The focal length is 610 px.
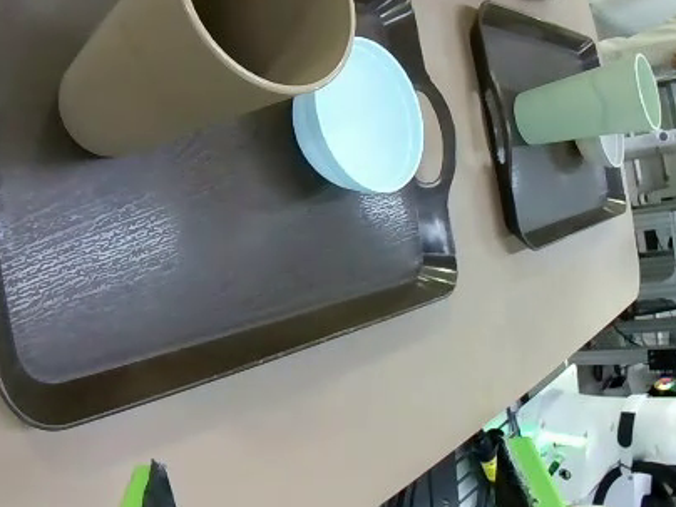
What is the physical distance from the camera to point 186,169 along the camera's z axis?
36.9cm

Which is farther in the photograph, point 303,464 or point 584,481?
point 584,481

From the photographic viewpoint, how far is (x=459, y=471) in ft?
2.576

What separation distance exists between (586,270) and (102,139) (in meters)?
0.704

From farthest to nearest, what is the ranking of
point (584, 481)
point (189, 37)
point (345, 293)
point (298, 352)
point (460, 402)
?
point (584, 481)
point (460, 402)
point (345, 293)
point (298, 352)
point (189, 37)

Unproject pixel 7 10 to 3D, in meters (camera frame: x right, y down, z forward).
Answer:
(-0.188, -0.135, 0.289)

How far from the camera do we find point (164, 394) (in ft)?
1.041

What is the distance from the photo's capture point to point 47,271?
0.301m

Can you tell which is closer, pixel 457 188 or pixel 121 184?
pixel 121 184

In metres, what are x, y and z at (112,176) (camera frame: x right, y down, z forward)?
(-0.130, -0.044, 0.333)

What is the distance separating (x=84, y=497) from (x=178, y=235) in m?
0.165

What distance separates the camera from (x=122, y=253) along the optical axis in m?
0.334

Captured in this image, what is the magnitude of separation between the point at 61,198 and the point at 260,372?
174mm

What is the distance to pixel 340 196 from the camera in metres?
0.466

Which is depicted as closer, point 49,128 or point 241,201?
point 49,128

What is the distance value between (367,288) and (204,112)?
0.265m

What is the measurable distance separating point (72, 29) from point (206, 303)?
0.610 feet

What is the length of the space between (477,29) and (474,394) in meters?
0.382

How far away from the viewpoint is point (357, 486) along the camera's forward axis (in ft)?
1.490

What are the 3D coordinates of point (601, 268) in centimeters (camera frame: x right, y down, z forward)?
(39.8, 2.3, 86.1)

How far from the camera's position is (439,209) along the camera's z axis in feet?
1.738

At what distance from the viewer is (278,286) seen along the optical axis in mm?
416

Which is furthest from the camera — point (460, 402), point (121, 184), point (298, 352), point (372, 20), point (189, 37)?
point (460, 402)
